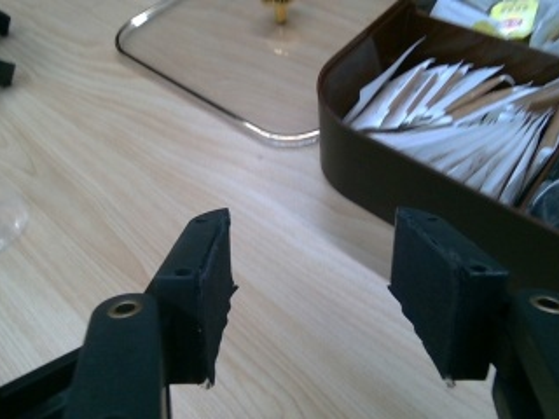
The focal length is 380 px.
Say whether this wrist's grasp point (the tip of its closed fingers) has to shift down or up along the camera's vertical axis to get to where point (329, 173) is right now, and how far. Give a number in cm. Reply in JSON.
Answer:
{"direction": "up", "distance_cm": 3.1}

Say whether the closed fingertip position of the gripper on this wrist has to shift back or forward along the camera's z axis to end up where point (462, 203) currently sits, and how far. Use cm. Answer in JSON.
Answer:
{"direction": "forward", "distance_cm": 6.1}

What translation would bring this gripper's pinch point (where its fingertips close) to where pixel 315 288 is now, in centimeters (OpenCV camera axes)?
(1.1, 3.6, 10.1)

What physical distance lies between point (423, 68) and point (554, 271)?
0.487ft

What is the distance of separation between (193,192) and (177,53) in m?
0.164

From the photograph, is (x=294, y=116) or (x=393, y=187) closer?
(x=393, y=187)

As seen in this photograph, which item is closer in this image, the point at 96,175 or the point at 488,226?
the point at 488,226

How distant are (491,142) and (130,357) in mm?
198

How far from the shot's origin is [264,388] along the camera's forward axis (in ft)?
0.617

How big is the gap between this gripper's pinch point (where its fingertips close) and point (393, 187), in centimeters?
10.5

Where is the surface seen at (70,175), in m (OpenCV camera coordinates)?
(-0.154, -0.025, 0.279)

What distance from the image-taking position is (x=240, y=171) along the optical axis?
26.5 cm

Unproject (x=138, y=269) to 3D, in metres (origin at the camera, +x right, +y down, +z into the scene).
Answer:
(-0.086, 0.037, 0.231)

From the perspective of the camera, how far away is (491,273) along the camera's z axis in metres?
0.069

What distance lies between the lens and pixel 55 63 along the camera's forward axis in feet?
1.187

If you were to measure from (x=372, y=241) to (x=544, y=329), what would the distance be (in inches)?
6.51

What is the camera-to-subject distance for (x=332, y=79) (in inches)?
8.73

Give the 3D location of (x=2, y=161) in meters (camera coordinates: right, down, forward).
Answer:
(-0.217, -0.038, 0.295)

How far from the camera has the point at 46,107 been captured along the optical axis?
0.327m

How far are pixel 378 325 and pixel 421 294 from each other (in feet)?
0.399

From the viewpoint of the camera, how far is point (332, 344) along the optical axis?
0.196 metres

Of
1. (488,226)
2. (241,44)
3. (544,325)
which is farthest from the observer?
(241,44)

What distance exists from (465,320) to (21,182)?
311 mm

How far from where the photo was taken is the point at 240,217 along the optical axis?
0.244 m

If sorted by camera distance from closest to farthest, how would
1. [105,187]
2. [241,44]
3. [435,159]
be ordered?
1. [435,159]
2. [105,187]
3. [241,44]

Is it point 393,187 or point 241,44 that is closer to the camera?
point 393,187

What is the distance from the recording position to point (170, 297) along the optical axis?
71 millimetres
